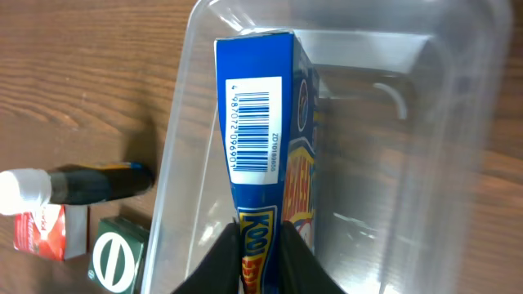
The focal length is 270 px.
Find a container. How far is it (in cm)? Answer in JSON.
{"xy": [405, 54], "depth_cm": 18.4}
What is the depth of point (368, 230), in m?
0.191
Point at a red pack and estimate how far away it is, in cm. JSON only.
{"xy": [50, 228], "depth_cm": 28.1}
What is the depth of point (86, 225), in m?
0.298
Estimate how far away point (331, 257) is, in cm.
20.0
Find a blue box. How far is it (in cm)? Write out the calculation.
Location: (267, 80)
Opposite edges: (264, 33), (278, 243)
Size in pixels = sqrt((278 - 264)^2 + (243 - 33)^2) = 210 px
Physical size ≈ 6.6 cm
Depth = focal length * physical size / size in pixels = 270 * 6.6 / 210 = 8.5 cm
